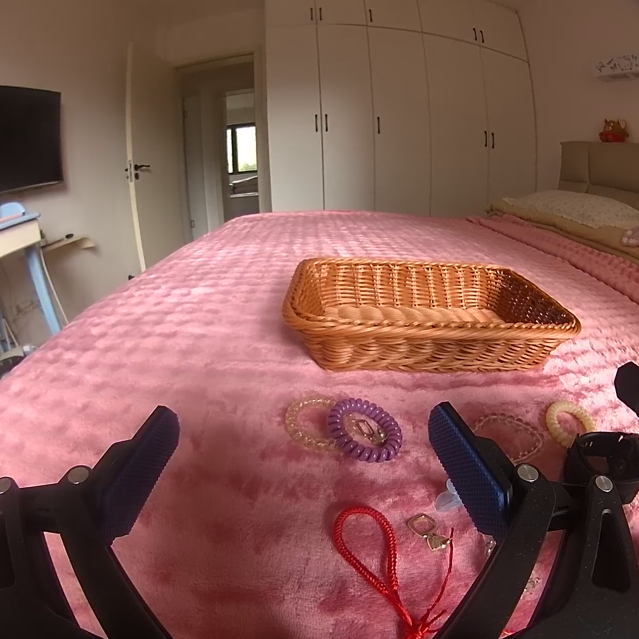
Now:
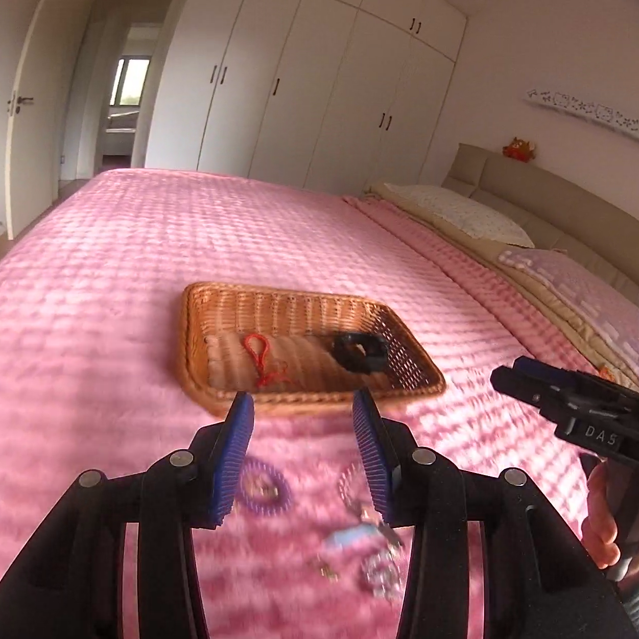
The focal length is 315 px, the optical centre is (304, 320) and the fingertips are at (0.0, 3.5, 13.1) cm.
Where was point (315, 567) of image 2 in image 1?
[416, 529]
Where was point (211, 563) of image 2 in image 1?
[277, 503]
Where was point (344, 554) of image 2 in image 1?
[459, 518]
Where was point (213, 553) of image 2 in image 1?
[283, 494]
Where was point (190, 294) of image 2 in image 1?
[305, 266]
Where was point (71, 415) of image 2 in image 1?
[176, 363]
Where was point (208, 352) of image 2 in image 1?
[326, 313]
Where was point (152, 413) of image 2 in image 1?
[258, 364]
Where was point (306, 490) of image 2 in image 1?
[420, 439]
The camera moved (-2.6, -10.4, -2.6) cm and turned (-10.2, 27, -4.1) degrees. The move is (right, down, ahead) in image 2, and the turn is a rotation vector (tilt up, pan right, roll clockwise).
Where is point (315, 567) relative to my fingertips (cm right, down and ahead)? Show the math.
Same point in image 1: (416, 529)
Lens distortion: too large to triangulate
Estimated depth ≈ 18.8 cm
Right of the camera ≈ 0.8 cm
Down from the camera ≈ 19.1 cm
Offset = (right, down, depth) - fingertips = (0.8, 19.1, 18.8) - (0.0, 3.5, 13.1) = (0.8, 15.6, 5.7) cm
Between the fingers? no
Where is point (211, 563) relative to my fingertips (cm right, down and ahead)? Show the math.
Same point in image 1: (277, 503)
Lens distortion: too large to triangulate
Estimated depth ≈ 17.1 cm
Right of the camera ≈ -6.8 cm
Down from the camera ≈ 17.6 cm
Offset = (right, down, depth) - fingertips = (-6.8, 17.6, 17.1) - (0.0, 3.5, 13.1) = (-6.8, 14.1, 4.0) cm
Between the fingers? no
